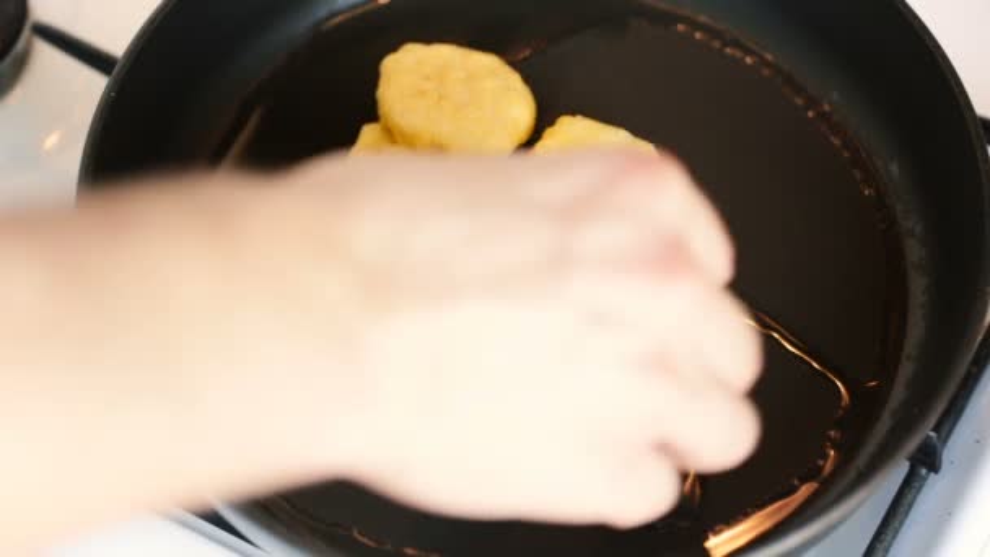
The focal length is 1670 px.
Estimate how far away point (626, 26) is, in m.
0.522
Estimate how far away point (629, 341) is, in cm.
35.6
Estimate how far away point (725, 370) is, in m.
0.372
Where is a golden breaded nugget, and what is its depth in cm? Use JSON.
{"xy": [455, 100], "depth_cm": 49.5}
